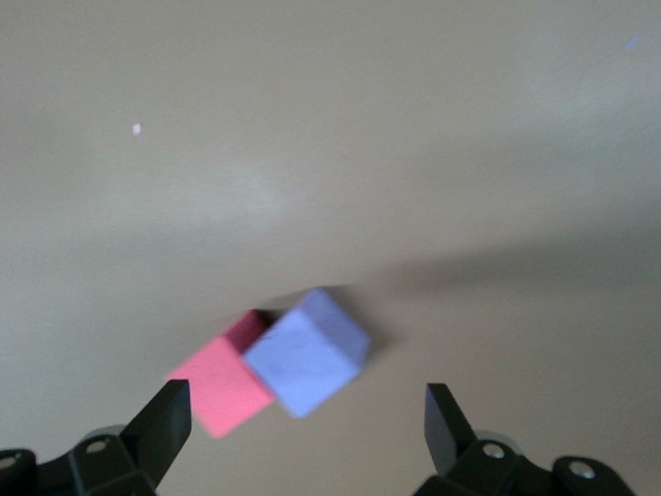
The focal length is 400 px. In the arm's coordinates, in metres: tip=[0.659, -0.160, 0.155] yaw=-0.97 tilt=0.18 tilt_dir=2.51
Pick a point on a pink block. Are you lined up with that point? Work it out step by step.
Pink block: pixel (228, 395)
Going straight down, the gripper lands at: (354, 300)
Offset right in the picture ≈ -0.086 m
Offset up in the picture ≈ -0.058 m
Picture right, in the arm's axes = (cos(yaw), sin(yaw)) = (cos(-0.97), sin(-0.97)) = (0.565, -0.825)
Picture up, in the arm's axes = (-sin(yaw), cos(yaw)) = (0.825, 0.565)
Move = offset right × picture right + offset up × picture up = -0.086 × (0.565, -0.825) + (-0.058) × (0.825, 0.565) = (-0.096, 0.038) m
Goal = tip + move = (0.659, -0.160) + (-0.096, 0.038) = (0.563, -0.122) m
Distance to move = √((-0.096)² + 0.038²) = 0.103 m
Lined up (within 0.02 m)? 0.103 ≥ 0.02, so no
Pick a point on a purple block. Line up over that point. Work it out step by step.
Purple block: pixel (313, 350)
Going straight down, the gripper lands at: (354, 300)
Offset right in the picture ≈ -0.022 m
Offset up in the picture ≈ -0.019 m
Picture right, in the arm's axes = (cos(yaw), sin(yaw)) = (cos(-0.97), sin(-0.97)) = (0.565, -0.825)
Picture up, in the arm's axes = (-sin(yaw), cos(yaw)) = (0.825, 0.565)
Move = offset right × picture right + offset up × picture up = -0.022 × (0.565, -0.825) + (-0.019) × (0.825, 0.565) = (-0.028, 0.007) m
Goal = tip + move = (0.659, -0.160) + (-0.028, 0.007) = (0.631, -0.153) m
Distance to move = √((-0.028)² + 0.007²) = 0.029 m
Lined up before the move (within 0.02 m)? 0.029 ≥ 0.02, so no
